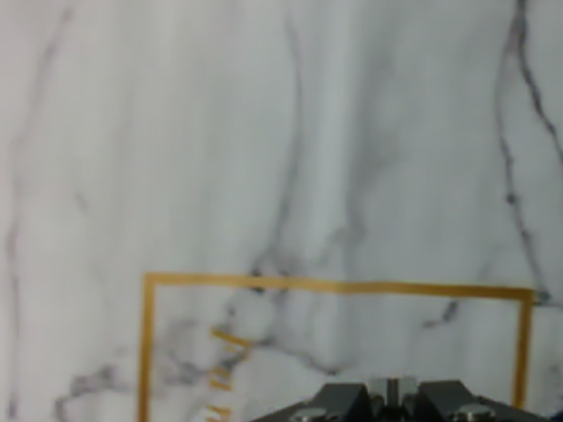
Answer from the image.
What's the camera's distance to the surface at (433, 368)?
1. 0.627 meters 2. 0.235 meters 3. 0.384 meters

3.

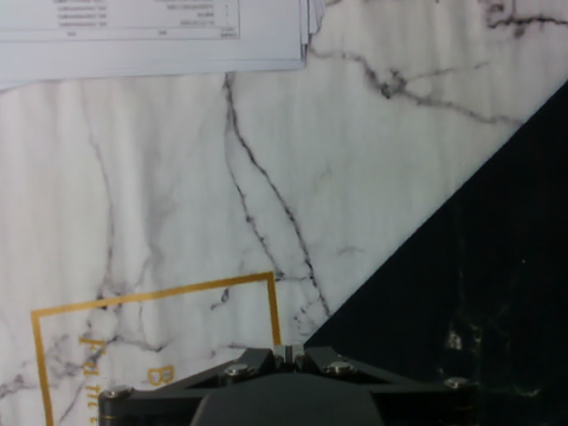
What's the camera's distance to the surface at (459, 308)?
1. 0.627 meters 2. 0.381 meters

2.

